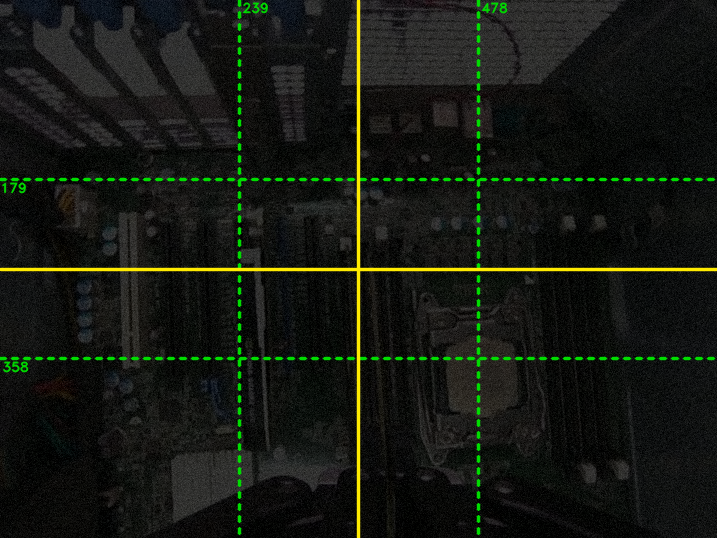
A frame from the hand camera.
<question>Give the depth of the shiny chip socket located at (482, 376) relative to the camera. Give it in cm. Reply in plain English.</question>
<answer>The range from the camera to the shiny chip socket located at (482, 376) is 26.2 cm.</answer>
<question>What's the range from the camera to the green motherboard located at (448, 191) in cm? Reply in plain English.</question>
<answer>From the look of it, the green motherboard located at (448, 191) is 27.6 cm from the camera.</answer>
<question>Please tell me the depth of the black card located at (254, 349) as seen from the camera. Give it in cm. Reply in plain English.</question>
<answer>The depth of the black card located at (254, 349) is 19.1 cm.</answer>
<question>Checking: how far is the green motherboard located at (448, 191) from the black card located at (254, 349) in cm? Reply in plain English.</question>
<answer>Taking depth into account, the green motherboard located at (448, 191) and the black card located at (254, 349) are 15.7 cm apart.</answer>
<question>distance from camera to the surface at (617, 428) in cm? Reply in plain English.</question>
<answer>Relative to the camera, the surface at (617, 428) sits at a depth of 27.2 cm.</answer>
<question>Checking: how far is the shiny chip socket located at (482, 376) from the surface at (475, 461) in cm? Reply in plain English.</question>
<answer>The surface at (475, 461) lies at a distance from the shiny chip socket located at (482, 376) of about 5.2 cm.</answer>
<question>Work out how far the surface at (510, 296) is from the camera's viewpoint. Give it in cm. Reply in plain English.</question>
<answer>Along the camera's viewing axis, the surface at (510, 296) is 27.4 cm out.</answer>
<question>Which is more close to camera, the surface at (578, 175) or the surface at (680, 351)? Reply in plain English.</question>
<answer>Of the surface at (578, 175) and the surface at (680, 351), the one in front from the camera's view is the surface at (680, 351).</answer>
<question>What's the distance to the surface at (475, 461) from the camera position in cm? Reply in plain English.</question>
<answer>The distance from the camera to the surface at (475, 461) is 26.5 cm.</answer>
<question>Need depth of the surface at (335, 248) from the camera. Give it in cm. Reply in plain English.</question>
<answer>From the lens, the surface at (335, 248) is about 26.6 cm away.</answer>
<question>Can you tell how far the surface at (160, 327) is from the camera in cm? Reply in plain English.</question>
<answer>The surface at (160, 327) lies at roughly 25.3 cm from the camera.</answer>
